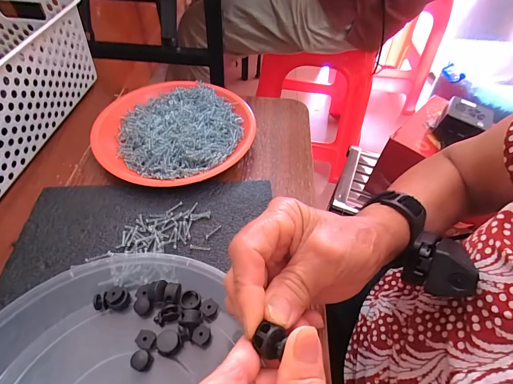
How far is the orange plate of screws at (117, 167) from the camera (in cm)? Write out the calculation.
Edges: (90, 134), (256, 134)
Physical size ≈ 20.6 cm
Apparent size = 256 - 90 = 166 px
Focal length ≈ 300 px
Distance = focal length · physical size / apparent size = 300 · 20.6 / 166 = 37.2 cm
